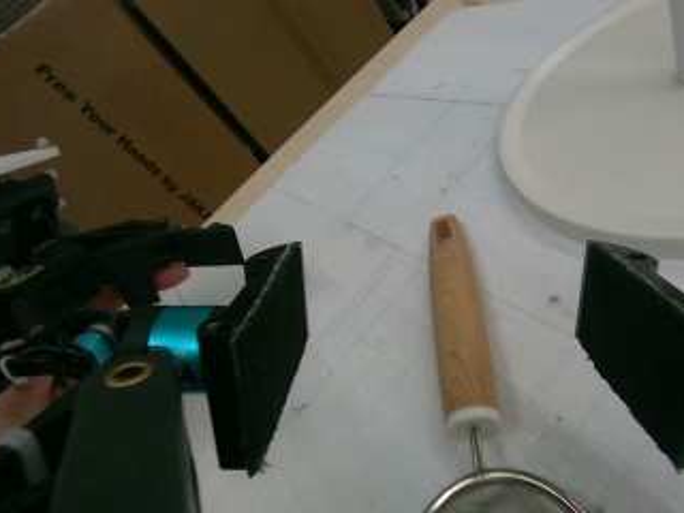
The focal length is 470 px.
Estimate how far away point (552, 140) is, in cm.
25.3
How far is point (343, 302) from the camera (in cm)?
27.5
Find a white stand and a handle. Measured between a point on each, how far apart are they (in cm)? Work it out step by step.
White stand: pixel (661, 165), depth ~ 20.4 cm
Handle: pixel (462, 345), depth ~ 18.9 cm
Offset in the image plane ~ 11.8 cm
Depth offset = 20.4 - 18.9 = 1.5 cm
Total distance = sqrt(offset in the image plane**2 + depth offset**2) = sqrt(11.8**2 + 1.5**2) = 11.9 cm
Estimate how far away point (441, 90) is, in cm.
37.8
